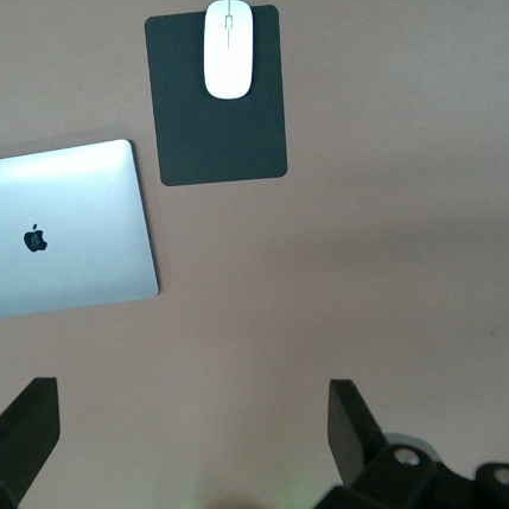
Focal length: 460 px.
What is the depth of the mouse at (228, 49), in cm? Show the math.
True span ≈ 5.7 cm
Opposite edges: (204, 49), (252, 49)
Apparent span = 252 - 204 = 48 px
Distance from the camera = focal length · true span / apparent span = 460 · 5.7 / 48 = 54.6 cm
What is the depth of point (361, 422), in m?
0.121
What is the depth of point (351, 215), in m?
0.603
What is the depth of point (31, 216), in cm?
60.8
